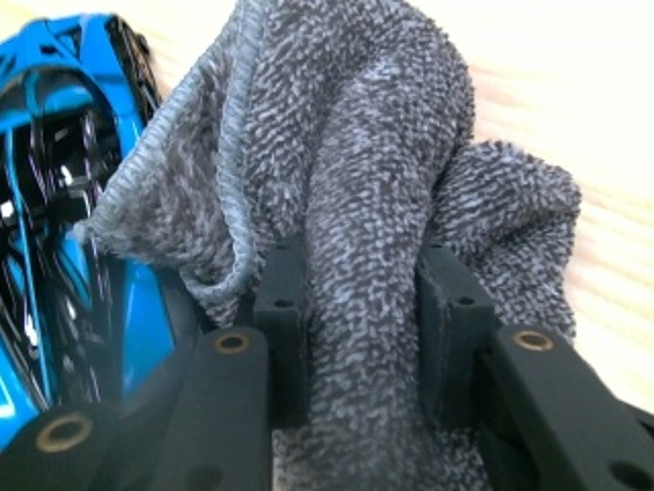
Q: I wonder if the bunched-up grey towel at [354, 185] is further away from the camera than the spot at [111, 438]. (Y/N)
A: Y.
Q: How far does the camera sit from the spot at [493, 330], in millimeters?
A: About 71 mm.
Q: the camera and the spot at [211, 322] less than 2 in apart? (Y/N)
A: N.
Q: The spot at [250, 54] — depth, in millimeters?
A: About 91 mm.
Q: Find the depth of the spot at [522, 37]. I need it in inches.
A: About 6.0 in.
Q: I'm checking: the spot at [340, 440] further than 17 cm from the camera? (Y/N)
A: N.
